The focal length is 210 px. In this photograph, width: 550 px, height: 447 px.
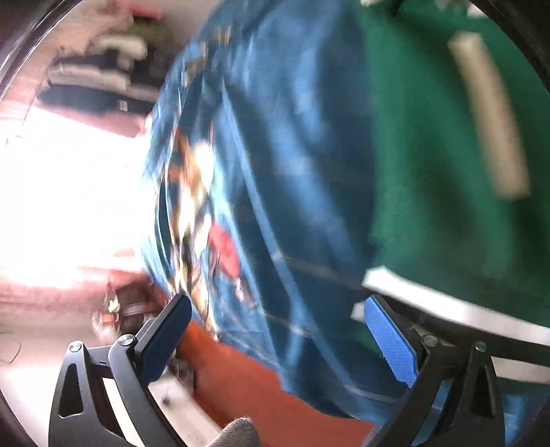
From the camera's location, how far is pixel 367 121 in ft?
0.397

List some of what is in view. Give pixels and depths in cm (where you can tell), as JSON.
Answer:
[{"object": "blue cloth", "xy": [292, 137], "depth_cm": 15.8}, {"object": "jacket", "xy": [429, 154]}]

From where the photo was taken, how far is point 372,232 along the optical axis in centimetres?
11.3

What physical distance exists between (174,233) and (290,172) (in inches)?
7.75

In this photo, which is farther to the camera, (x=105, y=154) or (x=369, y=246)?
(x=105, y=154)

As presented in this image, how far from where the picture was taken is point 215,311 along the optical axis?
7.99 inches

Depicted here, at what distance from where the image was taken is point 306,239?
14.0 centimetres

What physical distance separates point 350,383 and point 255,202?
0.152m

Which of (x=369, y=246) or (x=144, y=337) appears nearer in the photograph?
(x=144, y=337)

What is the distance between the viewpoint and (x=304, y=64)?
0.518 feet

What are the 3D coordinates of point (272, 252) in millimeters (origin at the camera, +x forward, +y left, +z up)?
(152, 4, -14)

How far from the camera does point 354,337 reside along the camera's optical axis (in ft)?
0.364

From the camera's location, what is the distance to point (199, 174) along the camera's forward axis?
238mm

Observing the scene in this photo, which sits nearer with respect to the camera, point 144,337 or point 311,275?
point 144,337

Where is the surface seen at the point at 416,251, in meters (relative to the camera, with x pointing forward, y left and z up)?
(0.093, -0.072, -0.010)

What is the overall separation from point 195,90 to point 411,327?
0.414m

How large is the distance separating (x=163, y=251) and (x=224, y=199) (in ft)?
0.555

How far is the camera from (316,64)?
149 millimetres
